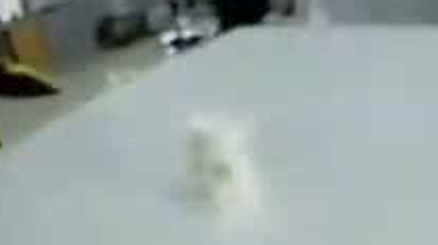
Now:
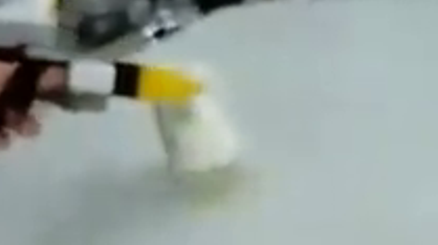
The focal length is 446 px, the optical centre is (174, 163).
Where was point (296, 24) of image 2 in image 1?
[316, 50]
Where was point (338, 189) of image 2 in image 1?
[347, 227]
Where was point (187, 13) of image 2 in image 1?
[206, 24]
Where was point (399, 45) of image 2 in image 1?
[417, 83]
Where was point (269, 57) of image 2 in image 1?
[287, 83]
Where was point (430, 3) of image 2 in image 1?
out of view
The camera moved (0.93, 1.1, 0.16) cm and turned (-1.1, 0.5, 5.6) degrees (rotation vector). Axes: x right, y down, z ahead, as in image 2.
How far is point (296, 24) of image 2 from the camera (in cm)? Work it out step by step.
In image 1: (316, 50)
Lens distortion: too large to triangulate
Estimated depth ≈ 85.6 cm
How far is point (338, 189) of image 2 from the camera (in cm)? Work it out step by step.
In image 1: (347, 227)
Lens distortion: too large to triangulate
Estimated depth ≈ 34.0 cm
